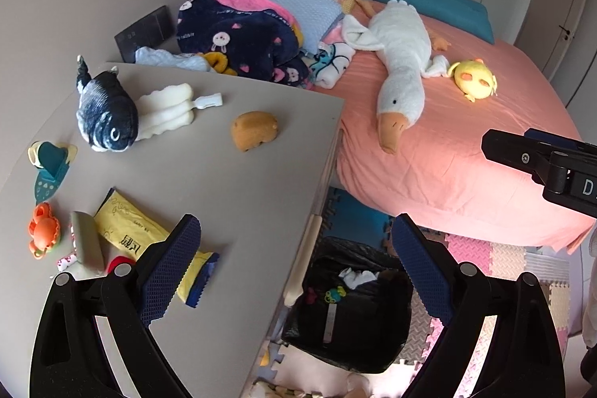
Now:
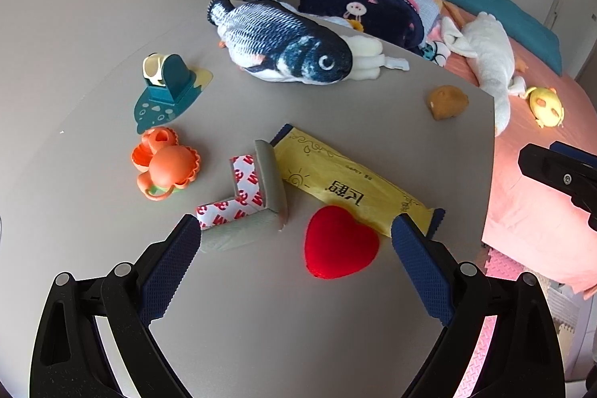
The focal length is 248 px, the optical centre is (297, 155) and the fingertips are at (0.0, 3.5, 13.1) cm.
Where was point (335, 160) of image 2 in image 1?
[128, 217]
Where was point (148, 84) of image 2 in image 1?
[37, 167]
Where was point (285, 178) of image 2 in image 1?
[102, 235]
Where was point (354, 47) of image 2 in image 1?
[162, 101]
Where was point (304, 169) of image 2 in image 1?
[110, 226]
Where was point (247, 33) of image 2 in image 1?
[81, 114]
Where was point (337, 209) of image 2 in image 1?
[120, 259]
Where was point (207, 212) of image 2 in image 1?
[62, 264]
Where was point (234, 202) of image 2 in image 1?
[73, 256]
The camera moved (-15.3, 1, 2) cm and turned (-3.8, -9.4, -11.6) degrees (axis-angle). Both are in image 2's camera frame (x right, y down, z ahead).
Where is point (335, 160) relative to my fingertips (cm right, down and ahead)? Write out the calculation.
Match in image 1: (128, 217)
Lens distortion: too large to triangulate
Depth: about 18.2 cm
Right of the camera = (x - centre x) * depth / focal length = (335 - 297) * 18.2 / 248 = 2.8 cm
Down from the camera = (y - centre y) * depth / focal length = (160 - 155) * 18.2 / 248 = 0.4 cm
Offset = (right, down, depth) - fingertips = (2.8, 0.4, 18.2) - (0.0, 3.5, 13.1) = (2.8, -3.1, 5.1) cm
Between the fingers? no
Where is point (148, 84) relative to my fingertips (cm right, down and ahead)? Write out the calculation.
Match in image 1: (37, 167)
Lens distortion: too large to triangulate
Depth: about 22.3 cm
Right of the camera: about -16.0 cm
Down from the camera: about -7.6 cm
Offset = (right, down, depth) - fingertips = (-16.0, -7.6, 22.3) - (0.0, 3.5, 13.1) = (-16.0, -11.1, 9.2) cm
Between the fingers? no
